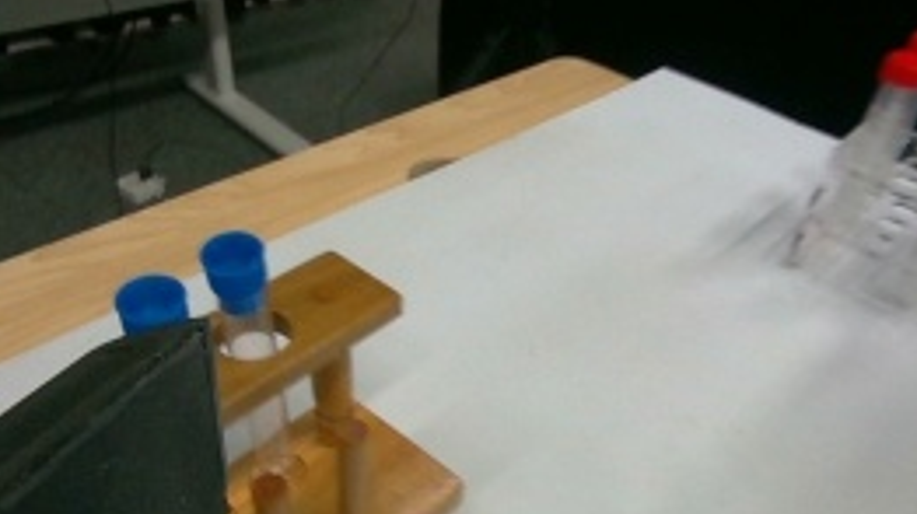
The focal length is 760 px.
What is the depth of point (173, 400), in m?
0.077
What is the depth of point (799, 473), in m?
0.322
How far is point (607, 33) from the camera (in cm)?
143.8
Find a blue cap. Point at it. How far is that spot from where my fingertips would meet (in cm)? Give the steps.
Where the fingertips would meet: at (584, 366), depth ≈ 11.2 cm
Blue cap: at (232, 253), depth ≈ 19.7 cm
Ahead = object depth − fingertip depth = 19.7 − 11.2 = 8.5 cm
Right of the fingertips ≈ -8.3 cm
Down from the fingertips ≈ -2.4 cm
Total distance = √(ahead² + right² + down²) = √(8.5² + (-8.3)² + (-2.4)²) = 12.1 cm
